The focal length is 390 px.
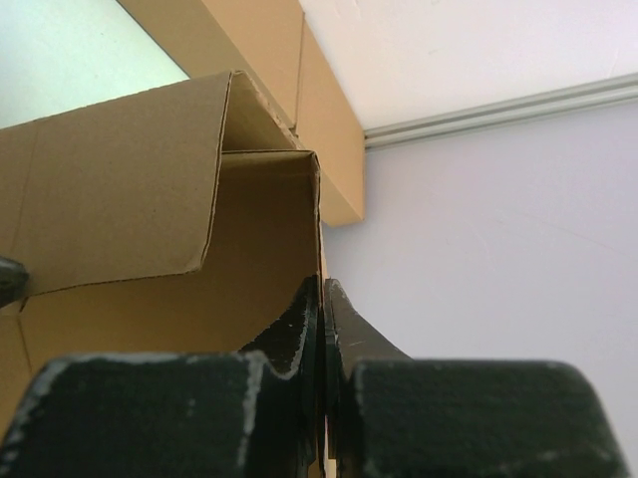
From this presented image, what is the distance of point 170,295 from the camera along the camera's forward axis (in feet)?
0.547

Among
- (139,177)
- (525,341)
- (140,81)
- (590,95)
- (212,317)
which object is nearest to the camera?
(139,177)

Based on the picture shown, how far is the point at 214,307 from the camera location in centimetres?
16.3

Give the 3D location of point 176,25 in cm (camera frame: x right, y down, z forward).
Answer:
(-12.2, -18.0, 32.1)

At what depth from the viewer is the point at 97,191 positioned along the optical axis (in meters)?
0.106

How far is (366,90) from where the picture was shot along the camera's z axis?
0.637m

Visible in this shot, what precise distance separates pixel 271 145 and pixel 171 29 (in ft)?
0.826

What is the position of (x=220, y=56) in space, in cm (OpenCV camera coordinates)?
(-9.3, -16.8, 35.1)

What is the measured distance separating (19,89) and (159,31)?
0.137 meters

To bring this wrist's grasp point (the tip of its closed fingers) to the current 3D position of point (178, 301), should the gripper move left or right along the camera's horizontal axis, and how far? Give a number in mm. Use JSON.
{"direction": "left", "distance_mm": 60}

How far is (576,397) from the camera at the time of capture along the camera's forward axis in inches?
1.25

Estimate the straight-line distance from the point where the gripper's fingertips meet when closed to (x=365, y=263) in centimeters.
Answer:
52.4

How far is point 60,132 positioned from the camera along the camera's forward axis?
0.119m

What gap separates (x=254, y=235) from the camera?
0.523 feet

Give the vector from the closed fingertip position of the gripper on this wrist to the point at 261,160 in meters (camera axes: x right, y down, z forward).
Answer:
(-0.023, -0.048, 0.001)

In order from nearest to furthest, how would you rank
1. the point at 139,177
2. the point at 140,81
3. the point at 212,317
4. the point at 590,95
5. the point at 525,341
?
1. the point at 139,177
2. the point at 212,317
3. the point at 140,81
4. the point at 525,341
5. the point at 590,95

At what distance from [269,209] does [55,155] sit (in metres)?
0.074

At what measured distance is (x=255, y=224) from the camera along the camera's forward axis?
0.522ft

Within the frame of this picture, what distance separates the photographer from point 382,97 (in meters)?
0.651

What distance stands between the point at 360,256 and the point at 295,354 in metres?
0.603

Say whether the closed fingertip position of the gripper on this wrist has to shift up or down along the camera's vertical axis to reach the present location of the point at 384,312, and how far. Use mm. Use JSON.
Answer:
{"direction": "down", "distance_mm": 96}

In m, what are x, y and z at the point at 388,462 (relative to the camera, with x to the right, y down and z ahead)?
(0.005, 0.017, 0.029)

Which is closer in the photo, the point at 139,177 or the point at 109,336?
the point at 139,177

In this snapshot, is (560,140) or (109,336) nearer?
(109,336)

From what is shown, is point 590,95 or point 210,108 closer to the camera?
point 210,108

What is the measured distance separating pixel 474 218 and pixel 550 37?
0.271 meters
